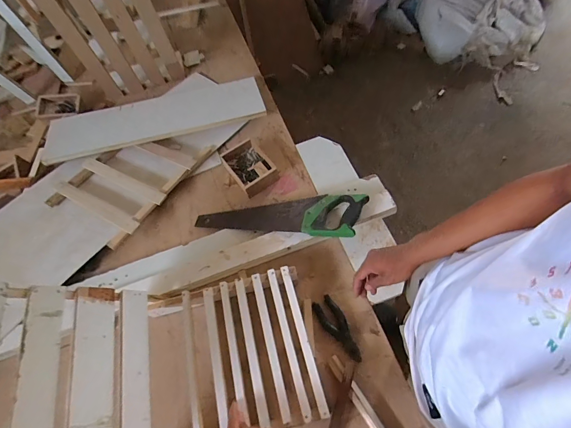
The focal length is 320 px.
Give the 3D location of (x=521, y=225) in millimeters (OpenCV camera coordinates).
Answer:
(334, 16, 450)

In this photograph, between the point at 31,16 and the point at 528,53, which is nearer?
the point at 31,16

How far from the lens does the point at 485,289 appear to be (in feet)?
1.171

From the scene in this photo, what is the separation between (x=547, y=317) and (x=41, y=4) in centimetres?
126.0

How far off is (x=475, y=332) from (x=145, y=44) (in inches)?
45.69

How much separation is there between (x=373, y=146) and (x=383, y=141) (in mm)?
62

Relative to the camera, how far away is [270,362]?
0.632 metres

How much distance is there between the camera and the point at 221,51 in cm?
116.6

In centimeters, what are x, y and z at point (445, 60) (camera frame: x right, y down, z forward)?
(91.6, -87.5, 182.8)

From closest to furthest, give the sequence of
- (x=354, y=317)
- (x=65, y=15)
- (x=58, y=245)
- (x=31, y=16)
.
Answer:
(x=354, y=317)
(x=58, y=245)
(x=65, y=15)
(x=31, y=16)

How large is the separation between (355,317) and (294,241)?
0.218 m

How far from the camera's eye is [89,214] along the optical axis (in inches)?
33.00

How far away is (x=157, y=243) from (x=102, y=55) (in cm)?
66.0

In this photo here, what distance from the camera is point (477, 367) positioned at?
14.57 inches

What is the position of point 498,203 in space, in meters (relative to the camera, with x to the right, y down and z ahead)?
(0.320, -0.016, 0.477)

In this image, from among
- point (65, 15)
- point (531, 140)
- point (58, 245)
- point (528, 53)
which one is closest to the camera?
point (58, 245)

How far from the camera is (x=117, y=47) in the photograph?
3.344ft

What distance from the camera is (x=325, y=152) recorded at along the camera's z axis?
0.904 m

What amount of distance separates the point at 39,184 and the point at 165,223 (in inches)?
15.47

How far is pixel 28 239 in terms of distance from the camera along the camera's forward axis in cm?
82.9

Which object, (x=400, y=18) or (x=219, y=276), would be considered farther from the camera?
(x=400, y=18)

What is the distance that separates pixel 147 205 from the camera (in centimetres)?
84.5

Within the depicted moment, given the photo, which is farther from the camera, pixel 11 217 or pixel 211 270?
pixel 11 217
